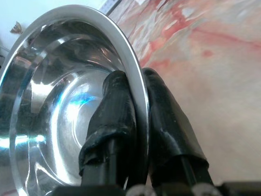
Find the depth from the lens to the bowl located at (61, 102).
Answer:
About 15.5 cm
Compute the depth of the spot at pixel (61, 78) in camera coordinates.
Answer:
About 15.2 cm
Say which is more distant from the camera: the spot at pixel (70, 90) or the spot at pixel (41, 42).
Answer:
The spot at pixel (70, 90)
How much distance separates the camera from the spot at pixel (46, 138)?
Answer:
About 15.5 cm
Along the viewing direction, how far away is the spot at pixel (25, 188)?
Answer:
About 13.5 cm
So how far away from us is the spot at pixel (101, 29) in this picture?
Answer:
About 7.9 cm
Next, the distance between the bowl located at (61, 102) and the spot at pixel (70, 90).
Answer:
About 1.5 cm
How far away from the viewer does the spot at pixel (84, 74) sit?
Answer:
About 14.3 cm
